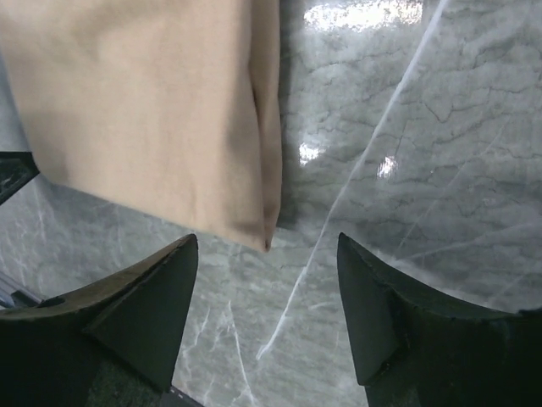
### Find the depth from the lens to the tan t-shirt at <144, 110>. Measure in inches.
That's 7.0 in.

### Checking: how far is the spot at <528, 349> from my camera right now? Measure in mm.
39 mm or so.

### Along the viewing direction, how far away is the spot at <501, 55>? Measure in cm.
Depth: 10.5 cm.

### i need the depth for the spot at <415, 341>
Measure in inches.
About 2.5 in from the camera.

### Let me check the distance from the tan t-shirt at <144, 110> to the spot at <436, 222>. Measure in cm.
About 15.5 cm apart.

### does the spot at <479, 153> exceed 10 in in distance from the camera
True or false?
False

